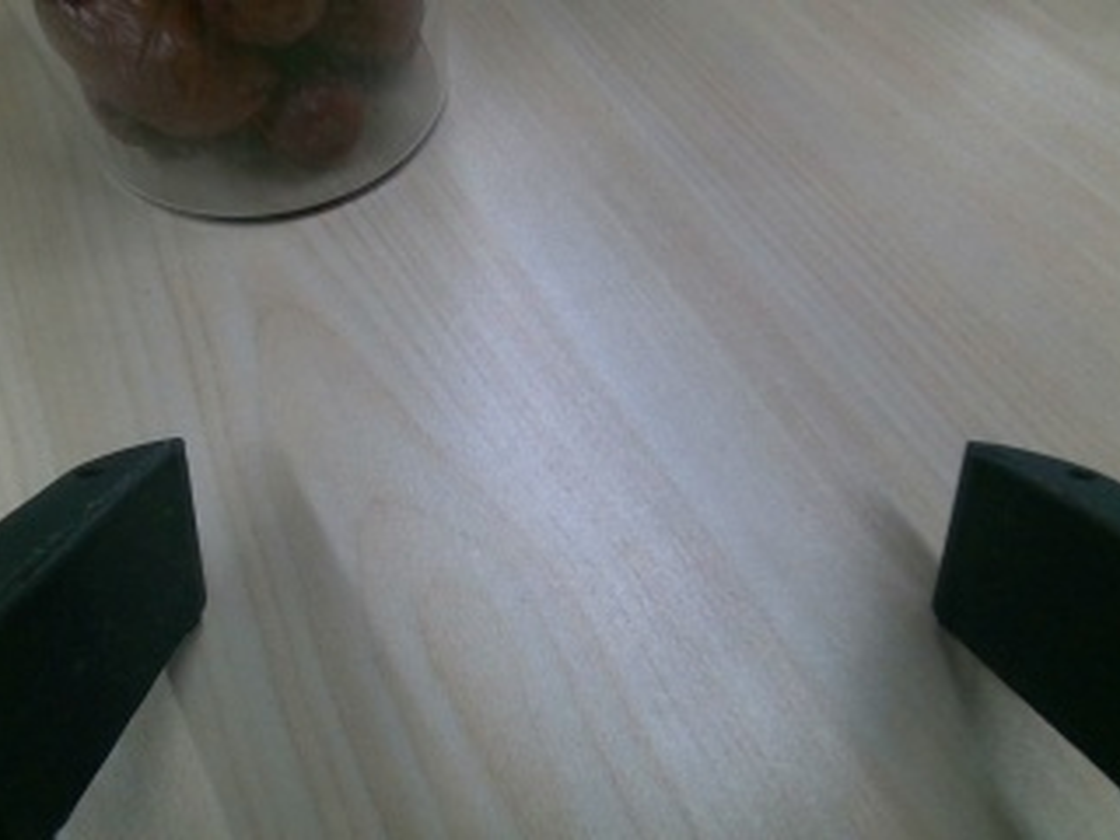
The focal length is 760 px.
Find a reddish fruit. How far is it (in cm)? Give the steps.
Pixel: (169, 75)
Endpoints: (75, 68), (271, 68)
Size in pixels = 271 − 75 = 196 px
Actual size ≈ 2.7 cm
Depth = focal length × actual size ÷ size in pixels = 760 × 2.7 ÷ 196 = 10.5 cm
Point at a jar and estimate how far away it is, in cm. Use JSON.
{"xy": [257, 103], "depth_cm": 10.8}
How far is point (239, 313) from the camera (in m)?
0.117
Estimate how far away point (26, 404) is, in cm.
11.0
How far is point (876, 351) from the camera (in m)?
0.113
